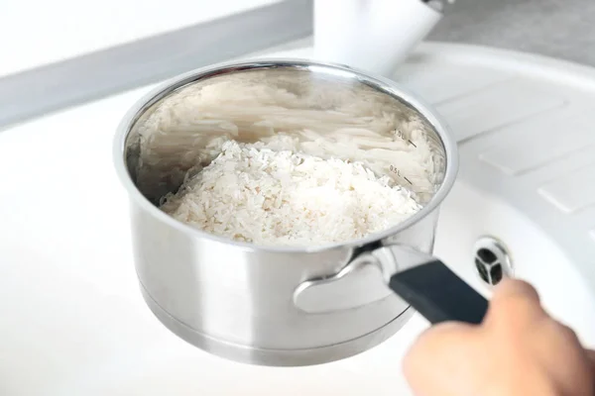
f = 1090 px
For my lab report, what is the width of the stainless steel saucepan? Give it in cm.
15.4 centimetres.
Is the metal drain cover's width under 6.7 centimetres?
Yes.
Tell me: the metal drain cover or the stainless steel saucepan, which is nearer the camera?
The stainless steel saucepan.
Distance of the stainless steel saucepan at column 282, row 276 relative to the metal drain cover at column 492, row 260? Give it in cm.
20.2 centimetres.
